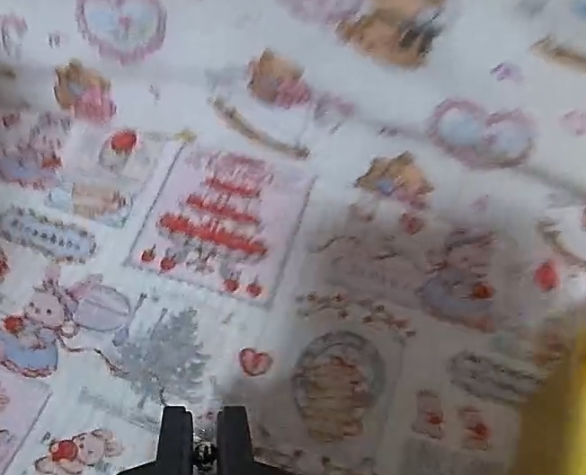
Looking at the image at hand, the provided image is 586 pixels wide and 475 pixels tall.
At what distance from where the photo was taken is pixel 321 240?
199 millimetres

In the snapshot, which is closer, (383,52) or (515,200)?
(383,52)

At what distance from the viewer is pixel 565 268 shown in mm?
207

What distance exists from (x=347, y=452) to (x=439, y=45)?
0.413ft

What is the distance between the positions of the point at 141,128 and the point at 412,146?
0.110 m

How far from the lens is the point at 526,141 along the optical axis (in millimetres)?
176

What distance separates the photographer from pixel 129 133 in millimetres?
219

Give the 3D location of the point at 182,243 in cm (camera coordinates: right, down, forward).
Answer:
(-3.9, 0.2, 19.4)

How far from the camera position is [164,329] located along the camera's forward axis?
0.174 metres

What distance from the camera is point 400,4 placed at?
0.154 m

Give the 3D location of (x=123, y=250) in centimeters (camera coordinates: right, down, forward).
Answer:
(-6.1, 0.4, 19.1)

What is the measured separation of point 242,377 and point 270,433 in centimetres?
2.0

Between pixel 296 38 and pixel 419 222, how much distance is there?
0.082m

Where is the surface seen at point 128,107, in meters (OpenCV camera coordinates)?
(-0.066, -0.054, 0.215)

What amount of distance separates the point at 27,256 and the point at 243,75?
103mm

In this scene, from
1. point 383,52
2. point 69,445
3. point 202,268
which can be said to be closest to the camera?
point 69,445

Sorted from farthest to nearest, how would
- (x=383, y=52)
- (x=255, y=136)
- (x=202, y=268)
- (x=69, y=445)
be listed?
(x=255, y=136) → (x=202, y=268) → (x=383, y=52) → (x=69, y=445)

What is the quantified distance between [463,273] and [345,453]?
0.273ft

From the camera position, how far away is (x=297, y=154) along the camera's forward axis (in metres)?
0.213

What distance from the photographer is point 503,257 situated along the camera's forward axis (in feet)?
0.669

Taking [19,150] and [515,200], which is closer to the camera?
[515,200]

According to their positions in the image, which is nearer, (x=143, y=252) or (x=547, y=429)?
(x=547, y=429)

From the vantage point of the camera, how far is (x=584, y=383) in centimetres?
13.5
